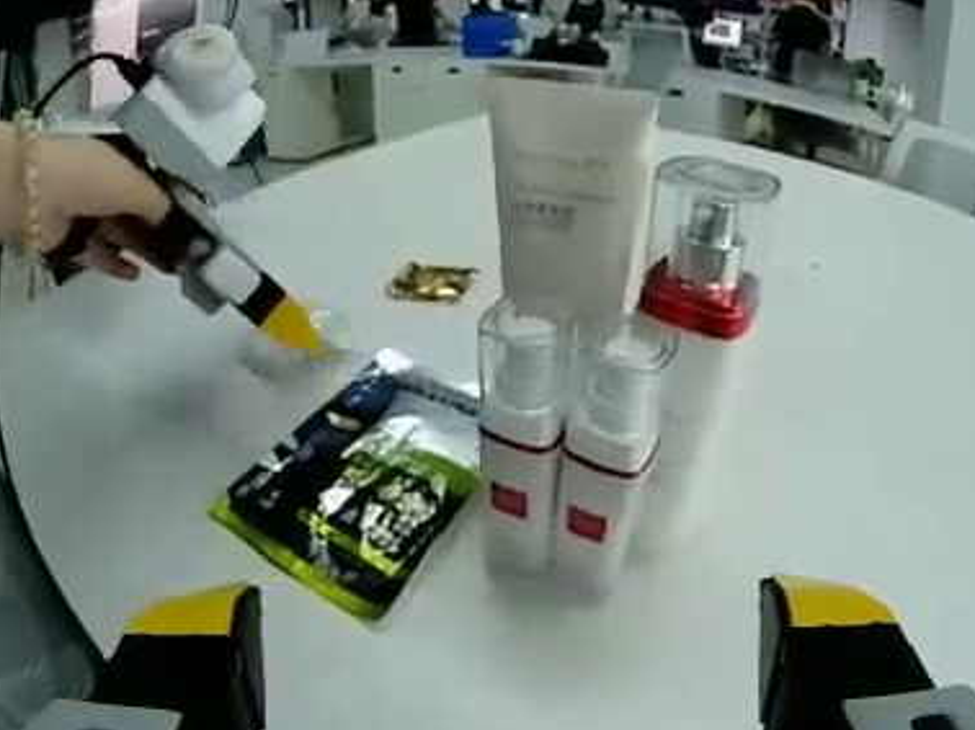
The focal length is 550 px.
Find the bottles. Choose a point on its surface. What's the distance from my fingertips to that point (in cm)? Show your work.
Where the fingertips would meet: pixel (553, 574), depth ≈ 12.8 cm
Bottles: pixel (519, 465), depth ≈ 18.3 cm
Forward = object depth − fingertip depth = 18.3 − 12.8 = 5.5 cm
Right of the fingertips ≈ -0.7 cm
Down from the fingertips ≈ -1.7 cm
Total distance = √(forward² + right² + down²) = √(5.5² + (-0.7)² + (-1.7)²) = 5.8 cm
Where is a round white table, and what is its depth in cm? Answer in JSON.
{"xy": [929, 504], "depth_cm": 24.0}
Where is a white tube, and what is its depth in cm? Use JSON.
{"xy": [568, 194], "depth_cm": 18.2}
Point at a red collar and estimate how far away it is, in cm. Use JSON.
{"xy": [700, 303], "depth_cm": 16.5}
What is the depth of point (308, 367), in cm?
35.2
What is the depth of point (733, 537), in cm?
23.7
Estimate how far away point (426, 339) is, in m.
0.382
